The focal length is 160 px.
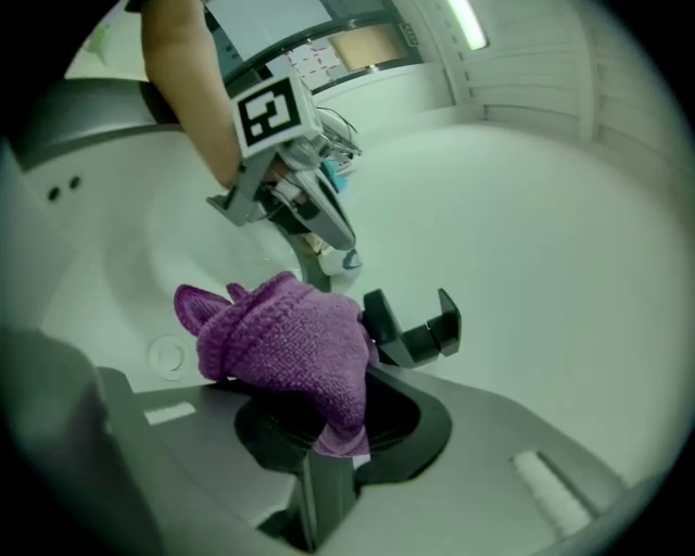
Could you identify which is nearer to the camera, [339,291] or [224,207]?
[224,207]

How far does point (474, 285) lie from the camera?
257mm

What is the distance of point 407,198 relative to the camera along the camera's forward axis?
1.747 ft

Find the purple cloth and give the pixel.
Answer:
[285, 340]

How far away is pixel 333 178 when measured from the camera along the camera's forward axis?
77.1 cm

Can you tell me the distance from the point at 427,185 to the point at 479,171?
24.9 cm

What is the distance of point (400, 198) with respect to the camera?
0.552 metres

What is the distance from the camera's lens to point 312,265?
0.339 metres

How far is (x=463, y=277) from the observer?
10.84 inches

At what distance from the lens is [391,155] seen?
0.991 metres

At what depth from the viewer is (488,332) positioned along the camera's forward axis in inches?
7.87

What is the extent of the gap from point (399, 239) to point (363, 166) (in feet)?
3.030

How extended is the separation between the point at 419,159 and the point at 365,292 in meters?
0.901

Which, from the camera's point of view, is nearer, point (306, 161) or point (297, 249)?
point (306, 161)

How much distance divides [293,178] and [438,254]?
319mm

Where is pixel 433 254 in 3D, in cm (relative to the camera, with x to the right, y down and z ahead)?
(18.9, -5.0, 33.8)

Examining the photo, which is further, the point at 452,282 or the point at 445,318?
the point at 452,282

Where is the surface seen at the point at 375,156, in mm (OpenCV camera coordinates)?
(210, -941, 1108)
